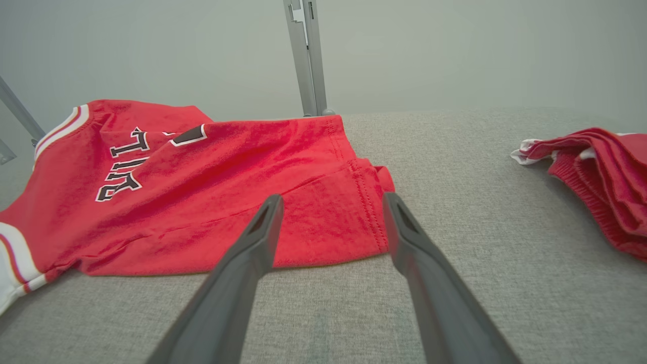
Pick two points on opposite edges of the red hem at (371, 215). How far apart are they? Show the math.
True size ≈ 7.2 cm
Endpoints: (353, 161), (384, 252)
Apparent size = √((384 - 353)² + (252 - 161)²) = 96 px
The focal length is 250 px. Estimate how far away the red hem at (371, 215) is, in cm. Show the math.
Distance = focal length × true size / apparent size = 250 × 7.2 / 96 = 18.8 cm
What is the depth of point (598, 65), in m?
0.57
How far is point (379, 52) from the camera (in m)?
0.62
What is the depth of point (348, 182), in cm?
19.0
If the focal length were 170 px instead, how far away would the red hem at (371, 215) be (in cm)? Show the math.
Distance = focal length × true size / apparent size = 170 × 7.2 / 96 = 12.8 cm
